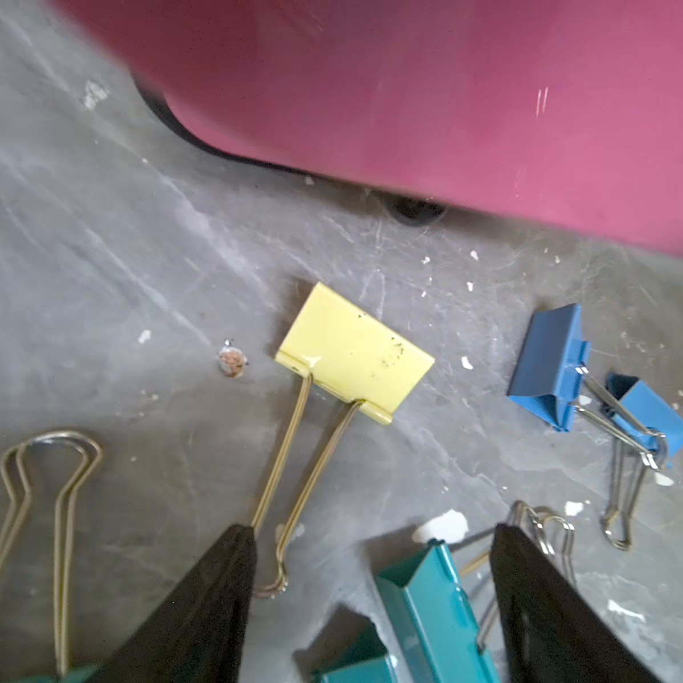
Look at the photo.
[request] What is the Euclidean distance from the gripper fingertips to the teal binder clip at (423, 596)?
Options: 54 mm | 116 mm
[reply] 54 mm
